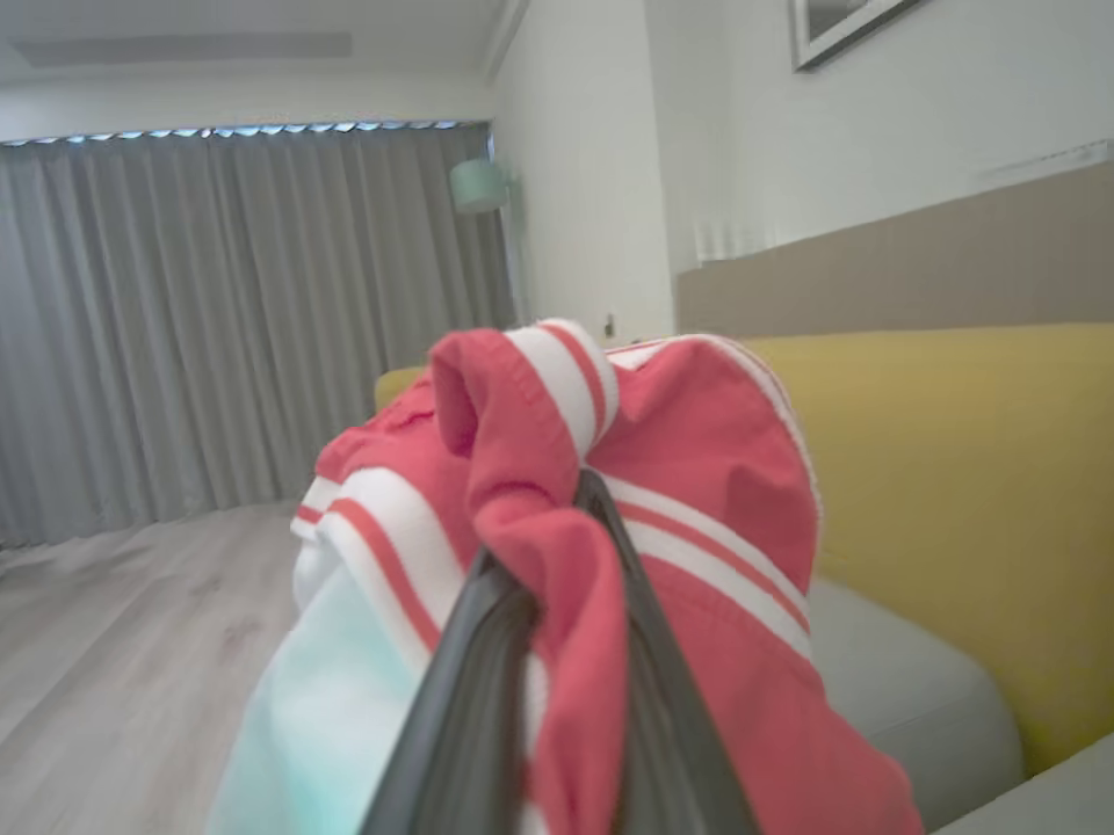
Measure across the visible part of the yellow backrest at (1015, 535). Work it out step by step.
Physical size ≈ 49.5 cm
Endpoints: (1007, 329), (1024, 748)
Size in the image = √((1024 − 1007)² + (748 − 329)²) = 419 px
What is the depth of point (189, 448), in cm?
312.1
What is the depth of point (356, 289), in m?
3.30
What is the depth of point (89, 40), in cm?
253.3
